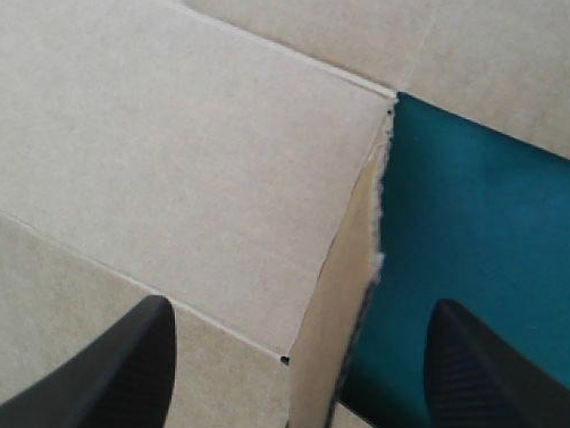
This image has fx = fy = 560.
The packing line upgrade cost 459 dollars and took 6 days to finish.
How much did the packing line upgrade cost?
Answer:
459 dollars
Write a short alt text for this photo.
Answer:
A raised tan flap beside a dark teal surface, seen between two dark gripper fingers.
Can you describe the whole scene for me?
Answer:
This is a close view of a pale brown surface that looks like cardboard, with straight seams across it and a flap standing up near the middle. To the right of the flap is a flat, dark teal area. Two dark, blurry shapes, probably the gripper's fingers, show at the bottom left and bottom right.
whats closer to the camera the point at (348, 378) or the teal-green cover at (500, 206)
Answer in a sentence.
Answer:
Between the point at (348, 378) and the teal-green cover at (500, 206), the one more in the foreground is the teal-green cover at (500, 206).
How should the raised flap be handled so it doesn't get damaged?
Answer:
Hold it gently near its free edge and move it along its existing fold, without bending it anywhere else.
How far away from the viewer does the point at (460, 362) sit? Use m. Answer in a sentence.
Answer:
The estimated depth of the point at (460, 362) from the camera is 0.101 metres.
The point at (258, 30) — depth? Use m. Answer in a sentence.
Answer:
The camera sees the point at (258, 30) at a depth of 0.169 metres.
